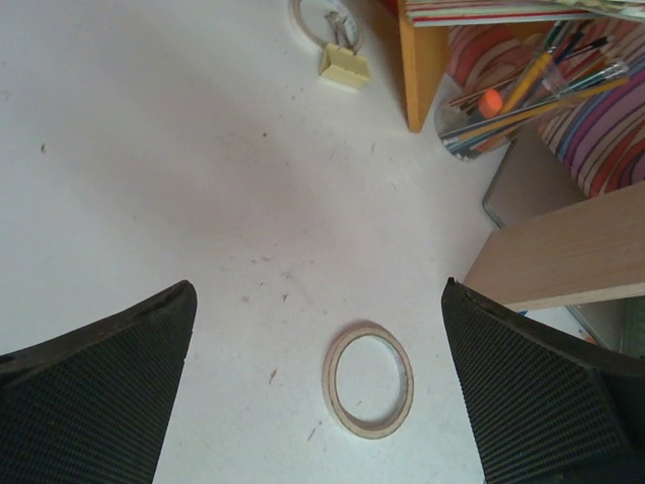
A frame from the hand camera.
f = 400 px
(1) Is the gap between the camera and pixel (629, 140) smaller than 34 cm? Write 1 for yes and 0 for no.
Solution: 0
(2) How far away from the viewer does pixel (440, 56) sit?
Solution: About 50 cm.
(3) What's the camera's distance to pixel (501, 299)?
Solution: About 37 cm.
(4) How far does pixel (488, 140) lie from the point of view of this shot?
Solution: About 48 cm.
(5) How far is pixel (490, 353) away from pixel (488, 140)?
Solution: About 43 cm.
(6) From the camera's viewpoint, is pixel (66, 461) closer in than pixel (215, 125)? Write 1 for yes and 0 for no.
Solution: 1
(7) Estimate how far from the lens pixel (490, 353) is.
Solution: About 11 cm.
